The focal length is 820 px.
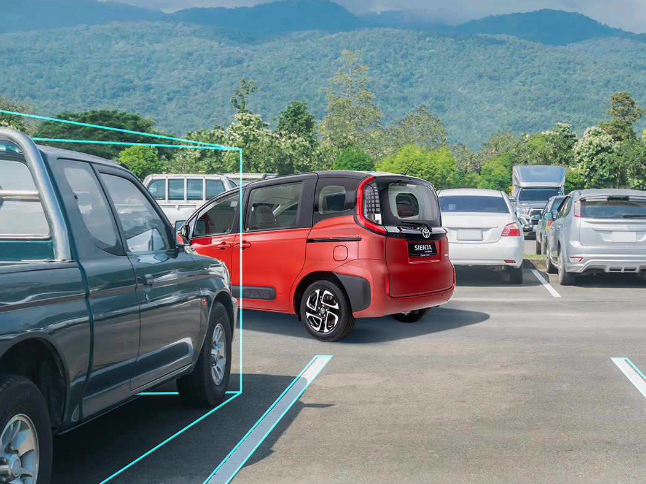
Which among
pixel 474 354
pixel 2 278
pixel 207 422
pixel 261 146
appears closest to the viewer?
pixel 2 278

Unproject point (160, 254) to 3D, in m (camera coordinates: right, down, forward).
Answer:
(-1.07, 0.09, 5.61)

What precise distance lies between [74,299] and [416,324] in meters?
6.85

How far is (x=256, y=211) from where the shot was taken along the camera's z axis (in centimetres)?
1030

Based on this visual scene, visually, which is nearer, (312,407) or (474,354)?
(312,407)

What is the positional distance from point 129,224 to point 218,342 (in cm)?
149

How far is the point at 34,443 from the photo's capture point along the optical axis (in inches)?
152

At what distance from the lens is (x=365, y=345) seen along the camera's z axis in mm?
8917

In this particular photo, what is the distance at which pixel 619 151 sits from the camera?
7024 centimetres

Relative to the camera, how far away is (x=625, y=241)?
540 inches

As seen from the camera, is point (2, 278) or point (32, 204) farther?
point (32, 204)

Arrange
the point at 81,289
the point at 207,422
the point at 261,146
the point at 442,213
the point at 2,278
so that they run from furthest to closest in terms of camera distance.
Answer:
the point at 261,146
the point at 442,213
the point at 207,422
the point at 81,289
the point at 2,278

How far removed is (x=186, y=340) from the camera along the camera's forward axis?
5.73 metres

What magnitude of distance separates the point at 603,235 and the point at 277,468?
1047 centimetres

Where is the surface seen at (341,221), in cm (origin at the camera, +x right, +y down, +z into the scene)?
(22, -23, 931)

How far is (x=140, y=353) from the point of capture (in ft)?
16.3

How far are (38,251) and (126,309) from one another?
1.84 ft

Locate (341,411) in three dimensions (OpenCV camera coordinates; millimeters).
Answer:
(140, 1241, 6024)

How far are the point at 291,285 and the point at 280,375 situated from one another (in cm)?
242

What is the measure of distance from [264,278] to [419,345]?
217 centimetres

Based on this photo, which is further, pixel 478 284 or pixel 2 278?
pixel 478 284

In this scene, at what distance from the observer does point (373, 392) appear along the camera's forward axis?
659 cm

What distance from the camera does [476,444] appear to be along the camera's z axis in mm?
5095
